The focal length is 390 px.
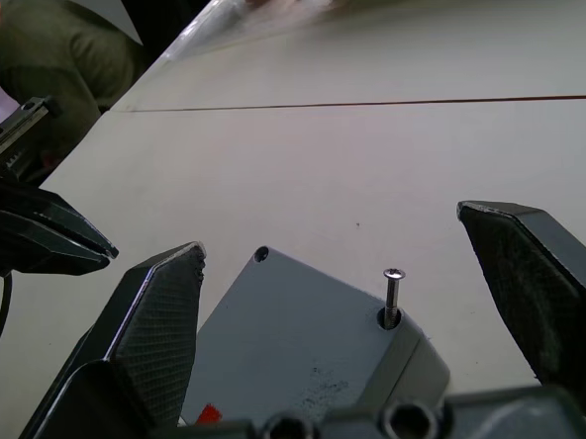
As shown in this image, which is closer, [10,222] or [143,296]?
[143,296]

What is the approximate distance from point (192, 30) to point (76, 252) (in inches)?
24.51

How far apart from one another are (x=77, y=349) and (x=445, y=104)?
0.725ft

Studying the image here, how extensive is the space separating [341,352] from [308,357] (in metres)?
0.01

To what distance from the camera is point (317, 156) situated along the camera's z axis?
0.859ft

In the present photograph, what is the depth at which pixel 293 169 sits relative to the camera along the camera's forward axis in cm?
26.9

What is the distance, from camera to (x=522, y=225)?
7.3 centimetres

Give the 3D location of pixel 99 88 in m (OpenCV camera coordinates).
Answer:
(-0.440, -0.299, 0.880)

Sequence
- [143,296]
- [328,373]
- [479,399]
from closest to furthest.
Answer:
1. [479,399]
2. [143,296]
3. [328,373]

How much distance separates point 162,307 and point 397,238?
0.440ft

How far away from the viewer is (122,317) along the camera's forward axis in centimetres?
6.8

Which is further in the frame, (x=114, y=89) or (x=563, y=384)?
(x=114, y=89)

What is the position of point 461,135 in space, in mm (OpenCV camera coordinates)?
(91, -45, 204)

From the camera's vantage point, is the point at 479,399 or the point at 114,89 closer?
the point at 479,399

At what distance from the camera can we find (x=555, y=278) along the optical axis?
64 millimetres

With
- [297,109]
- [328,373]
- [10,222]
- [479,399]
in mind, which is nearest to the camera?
[479,399]

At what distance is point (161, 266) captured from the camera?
8.2 centimetres

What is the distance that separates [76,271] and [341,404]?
120 mm

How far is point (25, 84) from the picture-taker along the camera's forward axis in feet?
2.67

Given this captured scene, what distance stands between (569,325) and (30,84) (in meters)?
1.01

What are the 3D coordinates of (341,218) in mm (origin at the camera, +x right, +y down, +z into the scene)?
(27, -1, 217)

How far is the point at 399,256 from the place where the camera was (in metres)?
0.18

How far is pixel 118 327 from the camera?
66 mm
